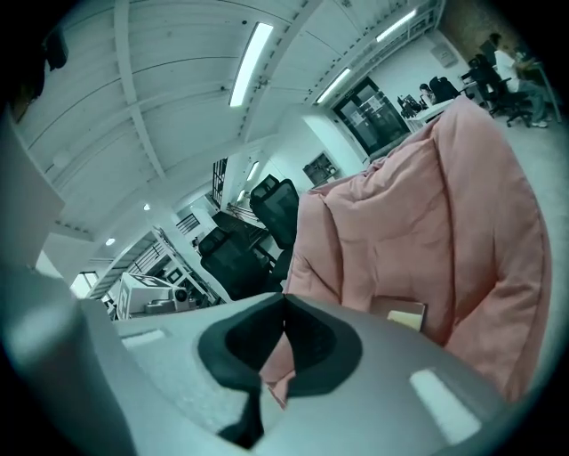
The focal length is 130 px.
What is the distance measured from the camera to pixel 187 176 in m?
2.395

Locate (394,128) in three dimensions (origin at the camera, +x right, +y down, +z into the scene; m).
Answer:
(3.792, -3.512, 3.218)

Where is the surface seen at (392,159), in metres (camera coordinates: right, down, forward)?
(0.274, -0.179, 0.266)

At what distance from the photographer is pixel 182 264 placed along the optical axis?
1.924 metres

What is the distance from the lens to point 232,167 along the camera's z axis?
4.101 m

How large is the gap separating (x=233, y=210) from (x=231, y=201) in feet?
1.238

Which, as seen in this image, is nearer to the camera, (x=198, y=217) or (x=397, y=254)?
(x=397, y=254)

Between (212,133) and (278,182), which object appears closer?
(278,182)

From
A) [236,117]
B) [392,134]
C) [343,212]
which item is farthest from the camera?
[392,134]

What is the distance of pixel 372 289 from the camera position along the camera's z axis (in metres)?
0.366

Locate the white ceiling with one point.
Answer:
(161,99)

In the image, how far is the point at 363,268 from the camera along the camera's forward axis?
39.3 cm

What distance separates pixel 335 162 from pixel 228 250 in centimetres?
328.3

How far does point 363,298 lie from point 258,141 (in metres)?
4.157

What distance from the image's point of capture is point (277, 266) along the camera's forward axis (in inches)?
47.33

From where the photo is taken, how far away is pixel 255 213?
146.7cm

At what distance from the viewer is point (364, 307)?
36.4cm

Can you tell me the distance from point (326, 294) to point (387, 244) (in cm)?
26.8
